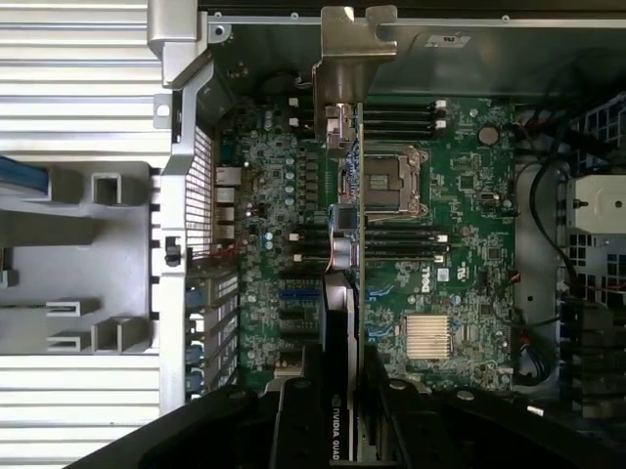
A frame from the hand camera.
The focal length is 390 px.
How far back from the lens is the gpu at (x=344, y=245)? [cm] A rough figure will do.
Somewhere near 16 cm.
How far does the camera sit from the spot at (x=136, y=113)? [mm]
Close to 421 mm.
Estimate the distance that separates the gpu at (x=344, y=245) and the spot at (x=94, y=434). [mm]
It's about 424 mm.
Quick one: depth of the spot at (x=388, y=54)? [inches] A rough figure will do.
Estimated at 5 in.
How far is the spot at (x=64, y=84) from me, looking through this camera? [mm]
421 mm.
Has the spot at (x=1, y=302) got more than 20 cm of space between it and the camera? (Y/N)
Y
